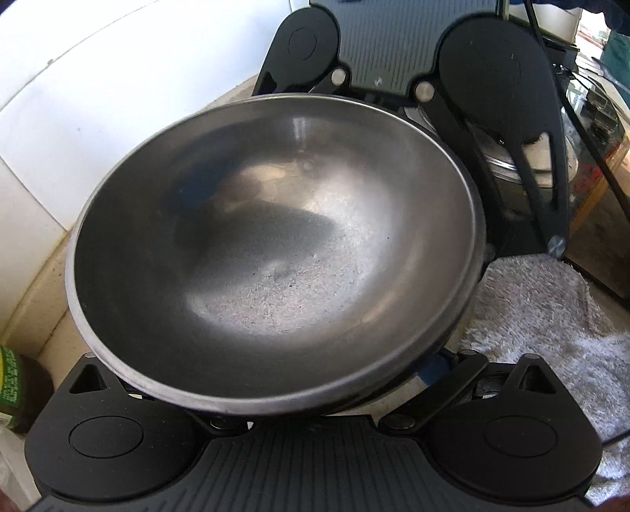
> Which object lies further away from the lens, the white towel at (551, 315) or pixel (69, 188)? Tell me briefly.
My answer is pixel (69, 188).
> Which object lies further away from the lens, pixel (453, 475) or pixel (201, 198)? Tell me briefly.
My answer is pixel (201, 198).
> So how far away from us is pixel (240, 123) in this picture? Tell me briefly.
About 11.5 centimeters.
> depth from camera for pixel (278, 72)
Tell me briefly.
It's 12.9 centimeters away.
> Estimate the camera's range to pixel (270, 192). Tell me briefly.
I'd estimate 13.1 centimeters.
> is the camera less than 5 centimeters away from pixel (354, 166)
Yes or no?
No.
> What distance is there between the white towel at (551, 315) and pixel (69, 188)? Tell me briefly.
Around 37.5 centimeters, point to point.
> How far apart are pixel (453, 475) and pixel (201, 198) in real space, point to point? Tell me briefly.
~13.4 centimeters
